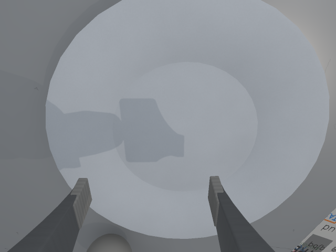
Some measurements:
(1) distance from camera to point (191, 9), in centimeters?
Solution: I'd estimate 11.3 centimeters.
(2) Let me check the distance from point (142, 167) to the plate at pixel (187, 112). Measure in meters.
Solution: About 0.055 meters, straight-line.
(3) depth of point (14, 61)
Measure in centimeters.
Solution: About 13.8 centimeters from the camera.
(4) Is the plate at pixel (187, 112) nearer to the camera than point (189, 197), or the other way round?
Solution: The plate at pixel (187, 112) is in front.
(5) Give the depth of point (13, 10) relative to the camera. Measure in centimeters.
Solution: That's 12.6 centimeters.
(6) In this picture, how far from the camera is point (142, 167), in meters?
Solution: Approximately 0.167 meters.
